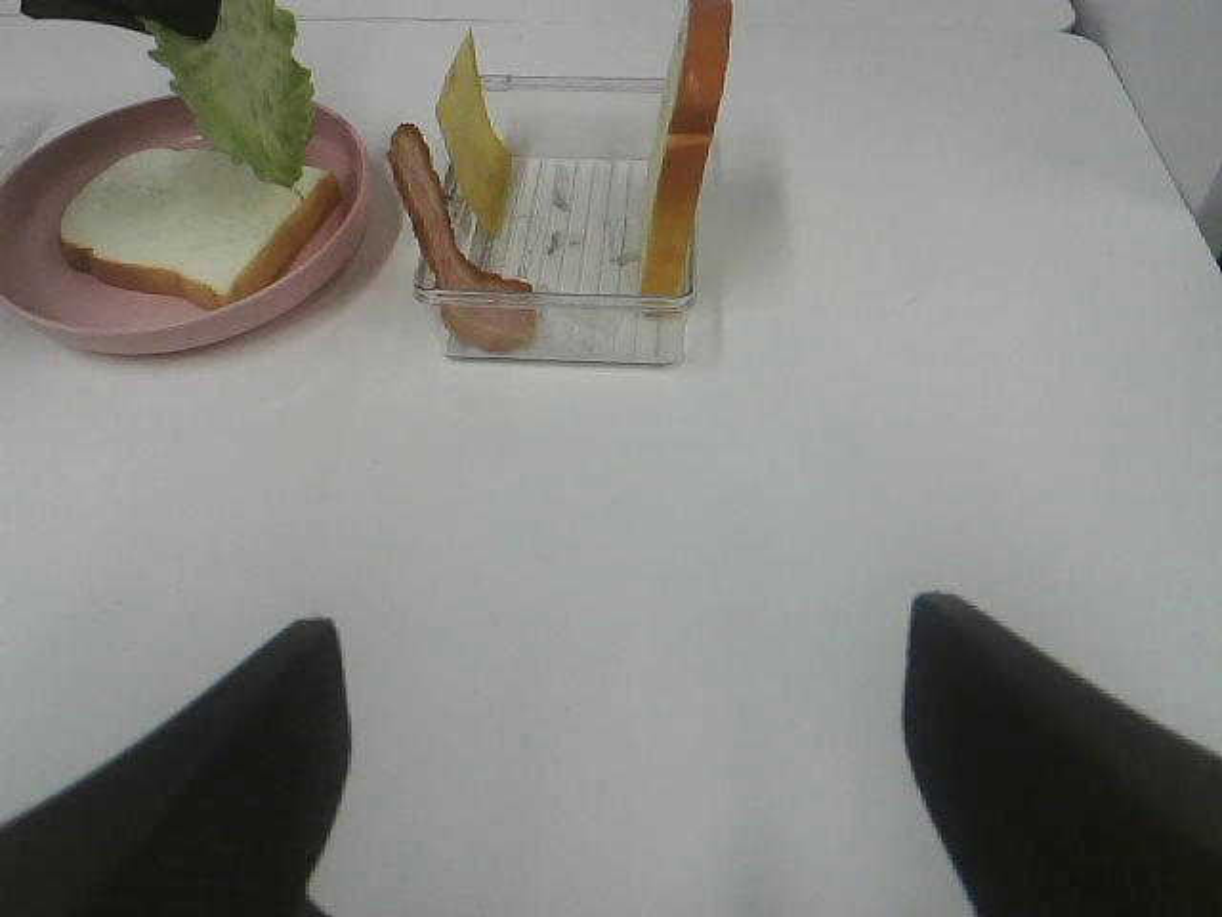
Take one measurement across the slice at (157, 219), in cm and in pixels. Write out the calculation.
Real span ~ 13.2 cm
Endpoints: (70, 205), (303, 244)
Span in the image = sqrt((303 - 70)**2 + (244 - 205)**2) = 236 px
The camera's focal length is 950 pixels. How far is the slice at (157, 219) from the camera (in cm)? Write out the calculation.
Distance from the camera = focal length * real span / span in the image = 950 * 13.2 / 236 = 53.1 cm
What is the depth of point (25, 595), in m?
0.40
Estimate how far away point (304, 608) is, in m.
0.39
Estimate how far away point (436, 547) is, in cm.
41.1
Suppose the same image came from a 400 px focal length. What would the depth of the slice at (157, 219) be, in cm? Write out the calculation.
Distance from the camera = focal length * real span / span in the image = 400 * 13.2 / 236 = 22.4 cm
